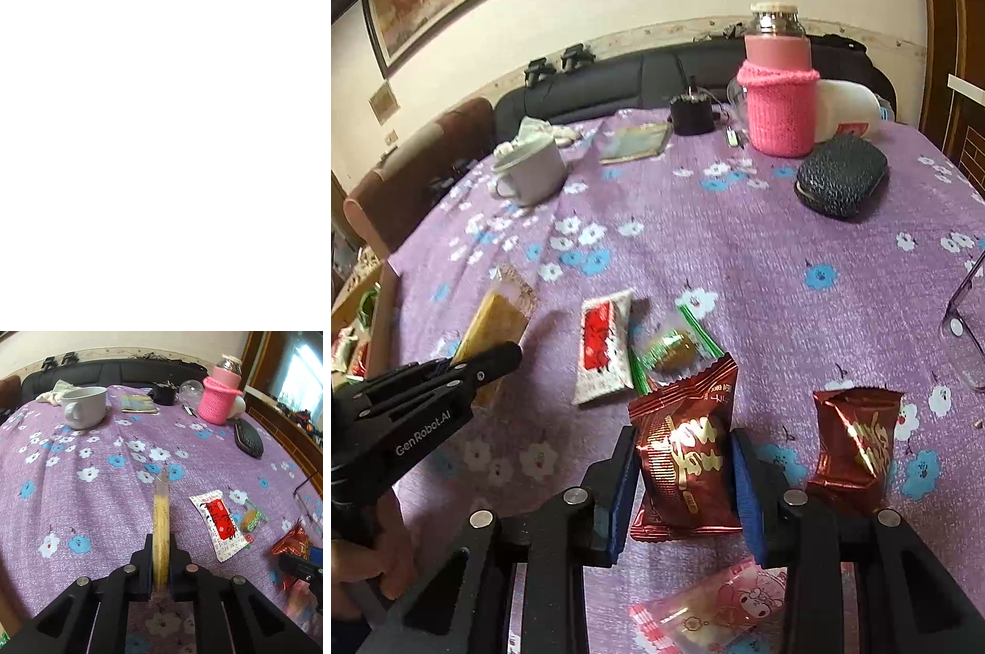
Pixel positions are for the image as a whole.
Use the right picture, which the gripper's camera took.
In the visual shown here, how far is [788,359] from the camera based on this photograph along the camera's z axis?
165 mm

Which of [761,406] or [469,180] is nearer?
[761,406]

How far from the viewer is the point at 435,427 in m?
0.107

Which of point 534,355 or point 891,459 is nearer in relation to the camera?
point 891,459

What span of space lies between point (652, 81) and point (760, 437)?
1.413 metres

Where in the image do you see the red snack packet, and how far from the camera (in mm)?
(684,450), 98 mm

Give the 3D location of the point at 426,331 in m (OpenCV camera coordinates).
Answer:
(-0.231, -0.001, 0.257)

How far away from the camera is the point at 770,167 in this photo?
0.294m

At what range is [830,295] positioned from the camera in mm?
181

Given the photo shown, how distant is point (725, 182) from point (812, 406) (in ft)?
0.745

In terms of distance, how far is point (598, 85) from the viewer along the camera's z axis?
108.7cm

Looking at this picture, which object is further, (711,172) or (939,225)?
(711,172)

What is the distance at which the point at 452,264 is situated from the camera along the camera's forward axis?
12.40 inches

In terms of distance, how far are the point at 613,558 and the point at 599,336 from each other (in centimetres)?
13.3

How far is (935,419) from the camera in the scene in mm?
120

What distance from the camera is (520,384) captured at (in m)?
0.195

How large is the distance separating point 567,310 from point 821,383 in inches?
6.82

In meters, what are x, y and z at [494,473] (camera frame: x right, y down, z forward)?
(-0.102, 0.086, 0.161)
